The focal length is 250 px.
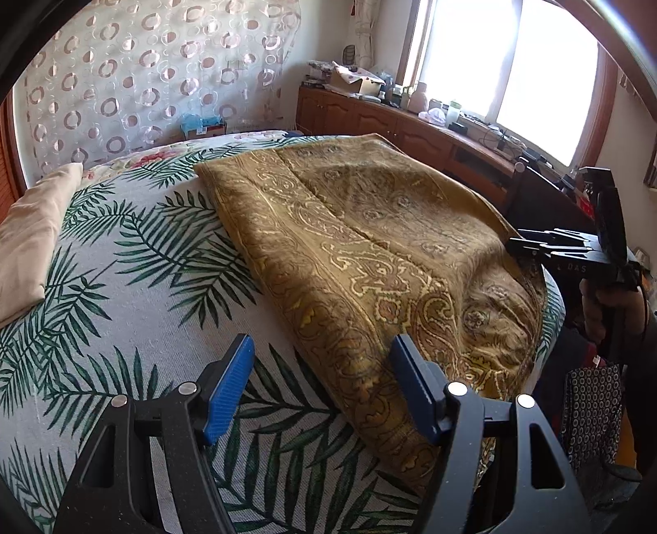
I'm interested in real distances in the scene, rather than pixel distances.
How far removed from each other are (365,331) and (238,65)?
2039 mm

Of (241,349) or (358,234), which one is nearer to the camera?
(241,349)

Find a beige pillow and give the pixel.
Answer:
(29,242)

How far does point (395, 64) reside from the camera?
131.1cm

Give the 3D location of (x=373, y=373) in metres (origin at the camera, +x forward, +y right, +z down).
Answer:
(0.105, 0.023, 0.042)

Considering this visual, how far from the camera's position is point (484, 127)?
1067 mm

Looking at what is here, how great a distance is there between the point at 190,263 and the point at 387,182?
18.6 centimetres

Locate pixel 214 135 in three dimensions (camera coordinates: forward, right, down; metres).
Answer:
(1.414, -0.726, -0.951)

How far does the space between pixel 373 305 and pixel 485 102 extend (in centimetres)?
175.5

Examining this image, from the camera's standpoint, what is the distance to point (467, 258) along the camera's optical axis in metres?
0.166

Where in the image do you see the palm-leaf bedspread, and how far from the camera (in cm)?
(136, 255), 16.0 cm

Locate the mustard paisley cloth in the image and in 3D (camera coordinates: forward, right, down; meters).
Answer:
[370, 255], at (0.158, 0.030, -0.014)

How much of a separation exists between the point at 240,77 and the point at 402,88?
1158 mm

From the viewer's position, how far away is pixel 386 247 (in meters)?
0.167

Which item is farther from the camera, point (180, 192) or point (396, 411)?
point (180, 192)

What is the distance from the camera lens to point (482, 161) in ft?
3.124

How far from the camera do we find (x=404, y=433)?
3.49 inches

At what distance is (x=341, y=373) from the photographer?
107 millimetres

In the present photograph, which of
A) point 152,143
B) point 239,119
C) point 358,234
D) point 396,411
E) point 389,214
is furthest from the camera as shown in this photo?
point 239,119

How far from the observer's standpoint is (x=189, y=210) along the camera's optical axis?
0.666ft
